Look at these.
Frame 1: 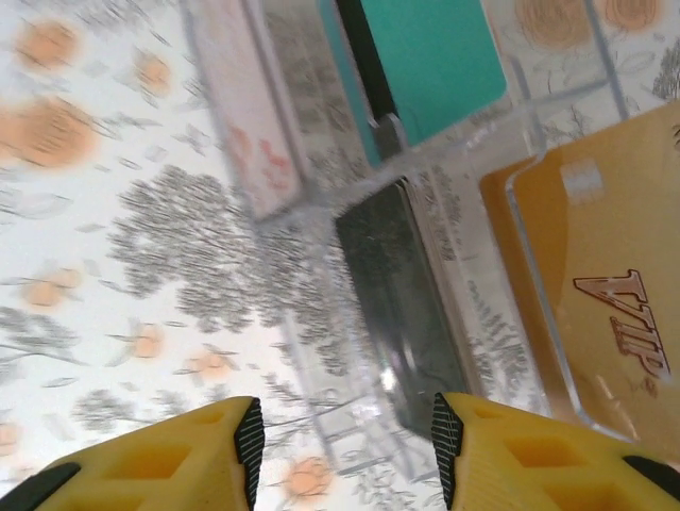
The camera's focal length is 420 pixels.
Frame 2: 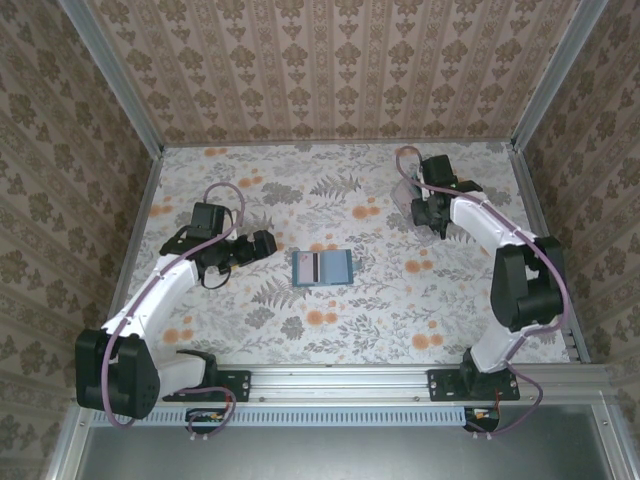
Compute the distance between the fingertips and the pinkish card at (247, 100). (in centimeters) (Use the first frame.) 11.1
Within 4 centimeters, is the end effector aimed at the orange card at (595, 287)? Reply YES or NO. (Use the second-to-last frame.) NO.
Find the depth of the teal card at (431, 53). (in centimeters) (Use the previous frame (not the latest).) 11.4
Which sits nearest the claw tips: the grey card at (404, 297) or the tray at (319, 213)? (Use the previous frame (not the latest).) grey card
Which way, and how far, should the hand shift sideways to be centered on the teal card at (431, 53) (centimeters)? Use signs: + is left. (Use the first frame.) -2.3
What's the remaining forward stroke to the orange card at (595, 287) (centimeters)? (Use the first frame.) 1.8
